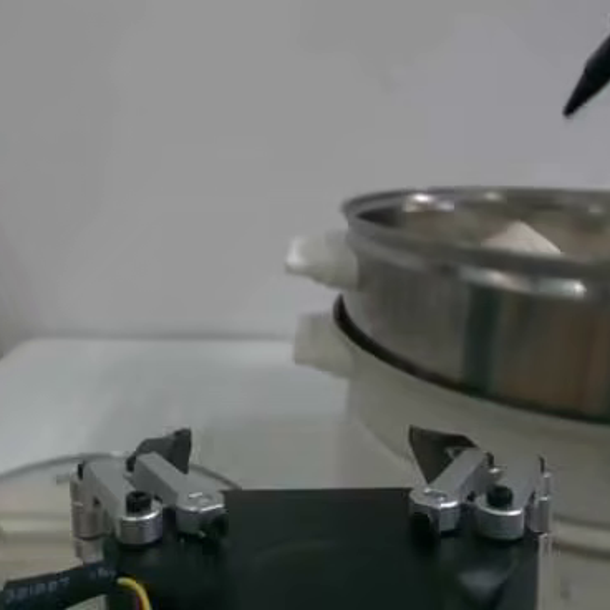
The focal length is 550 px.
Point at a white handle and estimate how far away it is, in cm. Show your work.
Position in the image: (322, 259)
Edge pixels: (285, 261), (355, 261)
Span in pixels = 355 - 285 = 70 px
Physical span: about 4.4 cm
Depth = focal length * physical span / span in pixels = 550 * 4.4 / 70 = 34.6 cm
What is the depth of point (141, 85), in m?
0.651
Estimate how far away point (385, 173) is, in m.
0.664
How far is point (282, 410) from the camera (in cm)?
55.2
